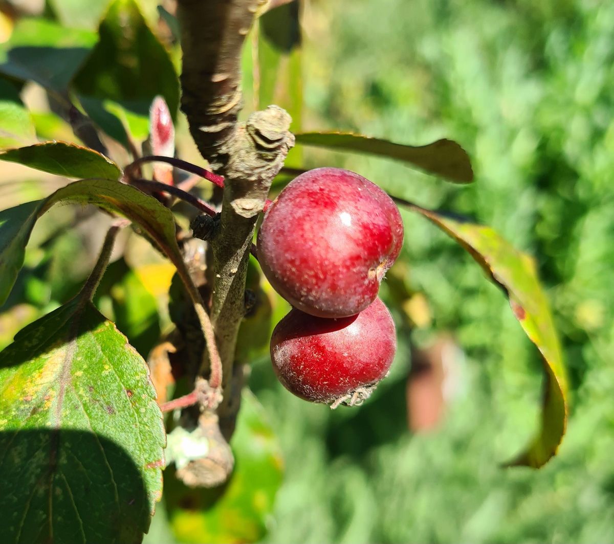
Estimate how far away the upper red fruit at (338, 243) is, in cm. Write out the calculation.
Edge pixels: (330, 168), (330, 318)
True span ≈ 2.6 cm
Apparent span = 318 − 168 = 150 px
Focal length ≈ 790 px
Distance from the camera = focal length × true span / apparent span = 790 × 2.6 / 150 = 13.7 cm
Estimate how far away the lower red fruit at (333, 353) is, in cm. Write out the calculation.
Edge pixels: (269, 349), (396, 349)
True span ≈ 2.5 cm
Apparent span = 396 − 269 = 127 px
Distance from the camera = focal length × true span / apparent span = 790 × 2.5 / 127 = 15.6 cm
